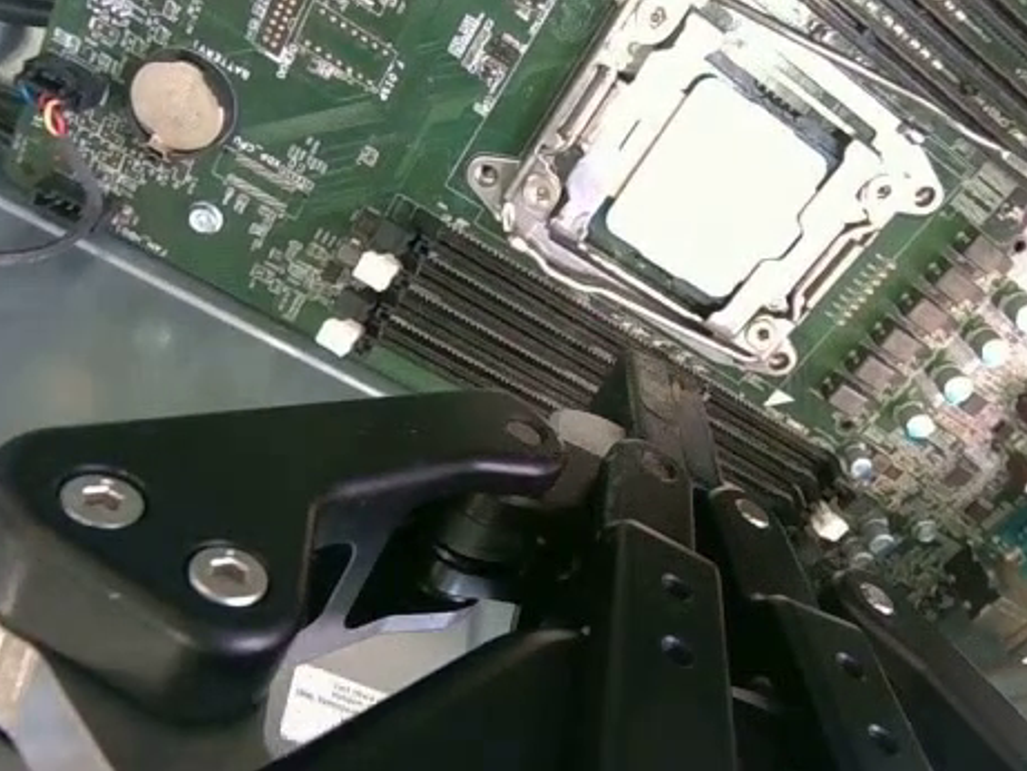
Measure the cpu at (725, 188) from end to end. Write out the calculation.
Actual size ≈ 4.4 cm
Opposite edges: (666, 272), (774, 119)
Size in the image = √((774 − 666)² + (272 − 119)²) = 187 px
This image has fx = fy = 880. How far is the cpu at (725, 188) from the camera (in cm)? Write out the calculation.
Distance from the camera = focal length × actual size ÷ size in the image = 880 × 4.4 ÷ 187 = 20.7 cm
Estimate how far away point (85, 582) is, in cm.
6.6
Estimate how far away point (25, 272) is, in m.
0.194
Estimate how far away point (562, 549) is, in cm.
11.4
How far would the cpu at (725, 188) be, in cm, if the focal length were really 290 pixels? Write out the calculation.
Distance from the camera = focal length × actual size ÷ size in the image = 290 × 4.4 ÷ 187 = 6.8 cm
